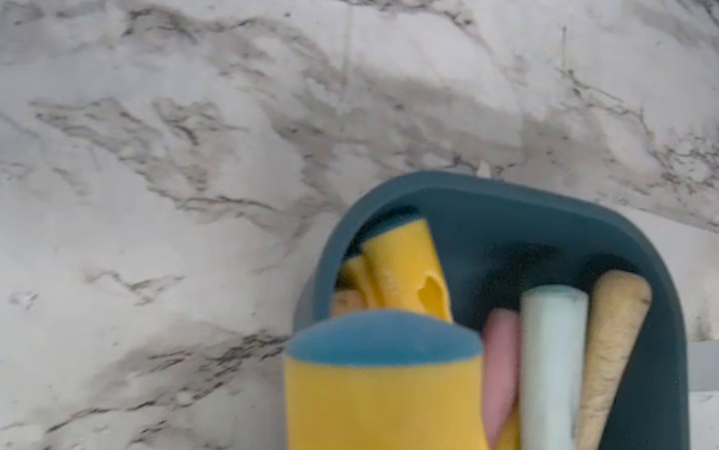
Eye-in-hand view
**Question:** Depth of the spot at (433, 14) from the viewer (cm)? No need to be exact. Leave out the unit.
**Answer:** 32

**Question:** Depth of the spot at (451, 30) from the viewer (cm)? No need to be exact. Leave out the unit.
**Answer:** 32

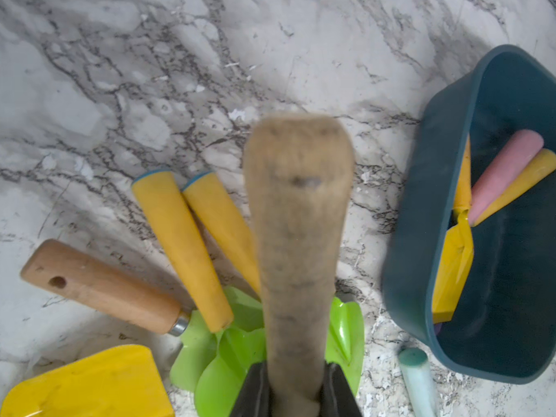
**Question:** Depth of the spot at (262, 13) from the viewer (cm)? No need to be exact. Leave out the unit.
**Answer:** 22

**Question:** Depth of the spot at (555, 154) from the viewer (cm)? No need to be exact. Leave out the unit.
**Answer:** 26

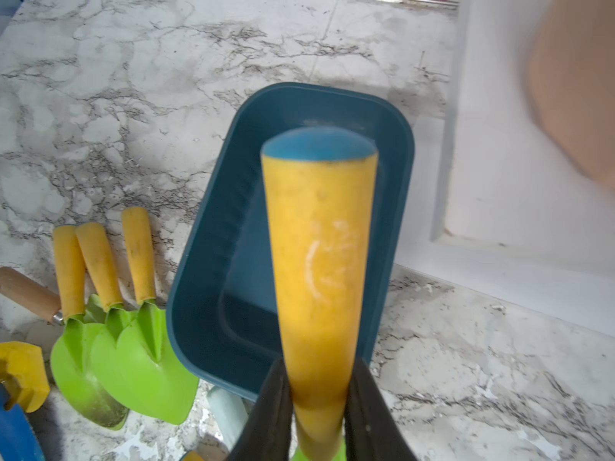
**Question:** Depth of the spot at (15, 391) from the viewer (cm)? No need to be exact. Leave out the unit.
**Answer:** 27

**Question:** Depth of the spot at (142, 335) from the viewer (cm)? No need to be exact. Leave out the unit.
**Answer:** 25

